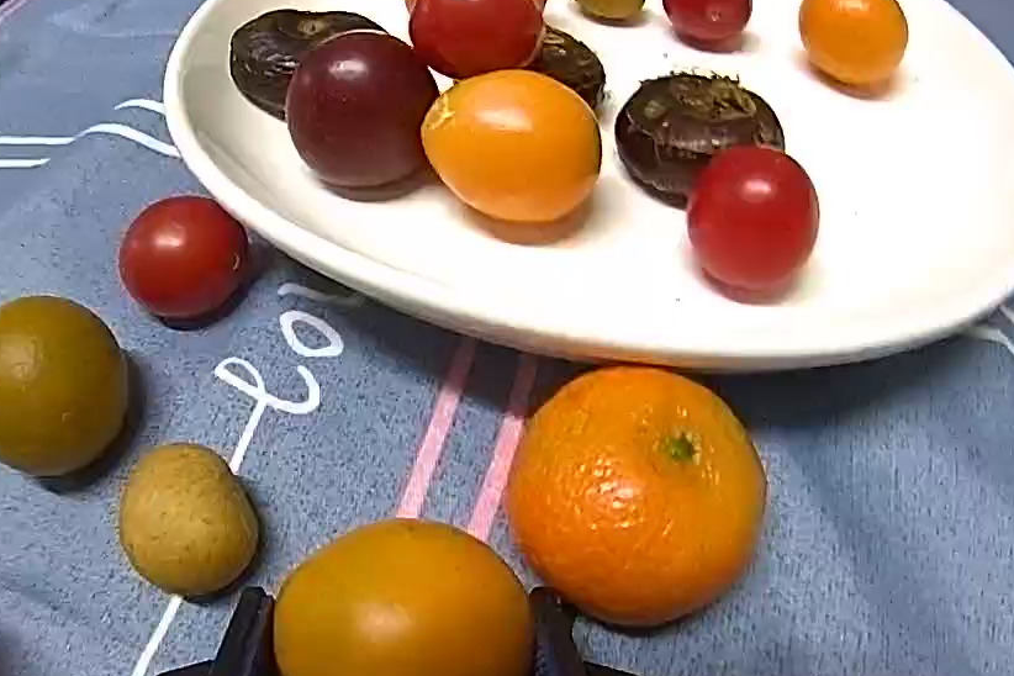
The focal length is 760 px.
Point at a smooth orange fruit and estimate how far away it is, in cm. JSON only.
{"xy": [403, 639], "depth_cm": 9.8}
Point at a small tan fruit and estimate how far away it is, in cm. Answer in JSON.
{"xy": [190, 518], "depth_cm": 12.6}
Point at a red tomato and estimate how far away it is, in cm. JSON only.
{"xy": [184, 257], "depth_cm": 16.5}
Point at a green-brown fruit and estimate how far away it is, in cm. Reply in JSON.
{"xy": [42, 386], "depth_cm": 13.8}
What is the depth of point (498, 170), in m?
0.154
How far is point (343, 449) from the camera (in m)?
0.152
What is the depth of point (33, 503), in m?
0.157
